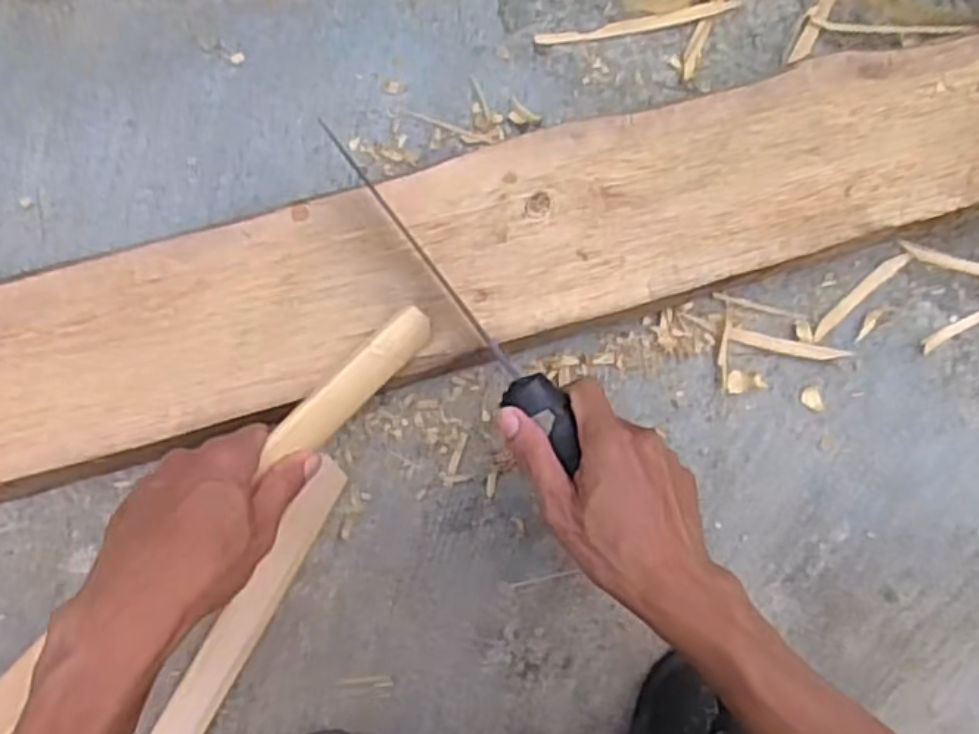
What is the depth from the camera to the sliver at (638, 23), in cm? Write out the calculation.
Edge pixels: (534, 44), (739, 5)
True size parallel to the image plane ≈ 14.5 cm
Size in the image = √((739 − 534)² + (44 − 5)²) = 209 px
Focal length ≈ 820 px
Depth = focal length × true size / size in the image = 820 × 14.5 / 209 = 56.9 cm
